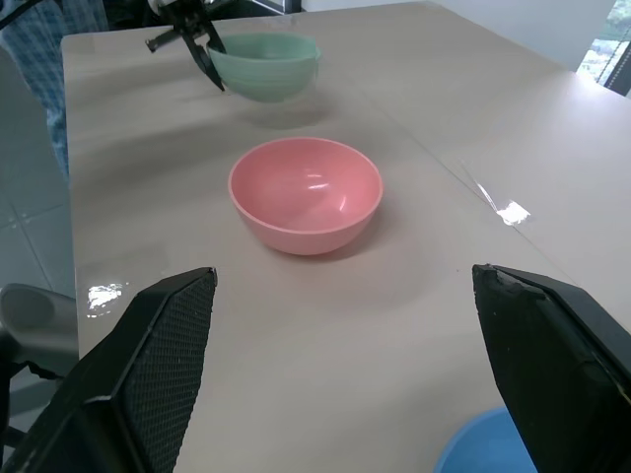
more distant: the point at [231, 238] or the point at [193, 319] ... the point at [231, 238]
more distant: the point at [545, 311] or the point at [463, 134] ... the point at [463, 134]
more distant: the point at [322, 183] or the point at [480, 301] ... the point at [322, 183]
